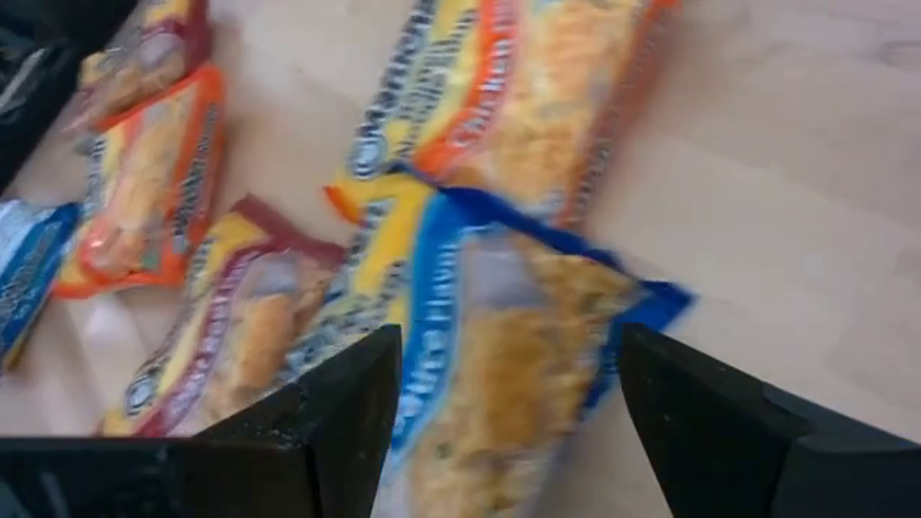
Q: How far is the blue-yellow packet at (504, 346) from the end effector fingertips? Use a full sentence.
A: The blue-yellow packet at (504, 346) sits 18 millimetres from the gripper's fingertips.
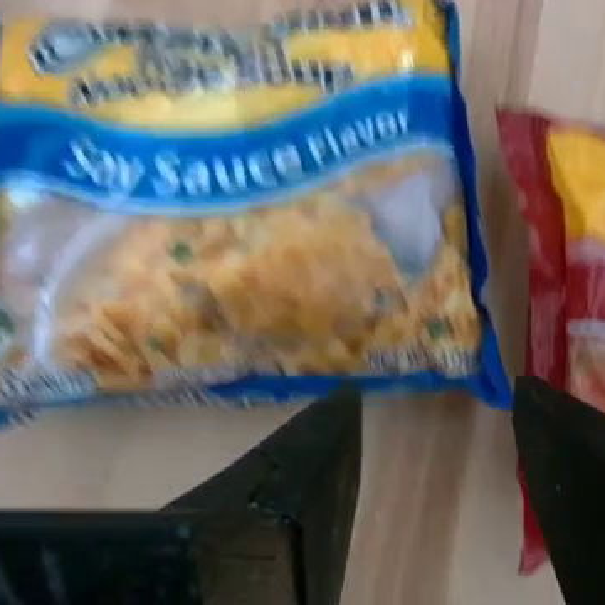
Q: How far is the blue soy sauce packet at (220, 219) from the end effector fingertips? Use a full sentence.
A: The blue soy sauce packet at (220, 219) sits 59 millimetres from the gripper's fingertips.
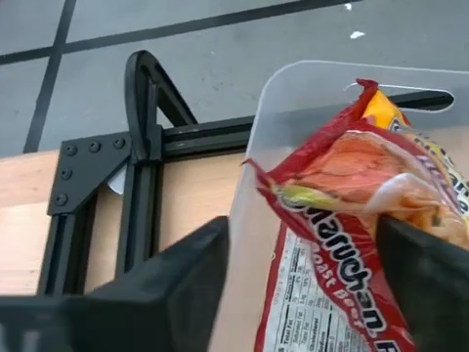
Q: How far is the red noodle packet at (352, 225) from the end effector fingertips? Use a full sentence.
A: The red noodle packet at (352, 225) sits 17 millimetres from the gripper's fingertips.
